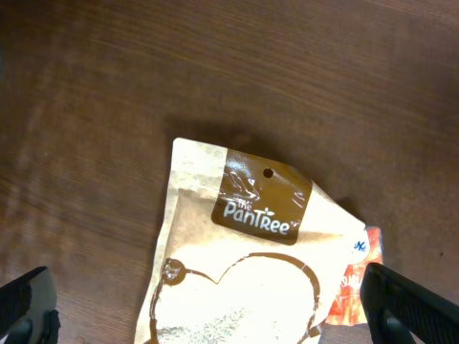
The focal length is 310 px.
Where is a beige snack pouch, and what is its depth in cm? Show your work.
Pixel: (257, 237)
Endpoints: (158, 240), (340, 277)
Apparent span = sqrt((340 - 158)^2 + (277 - 240)^2) = 186 px
True span ≈ 15.1 cm
Depth = focal length * true span / apparent span = 310 * 15.1 / 186 = 25.2 cm
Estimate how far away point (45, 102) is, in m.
0.278
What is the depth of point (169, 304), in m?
0.263
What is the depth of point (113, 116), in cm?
27.6
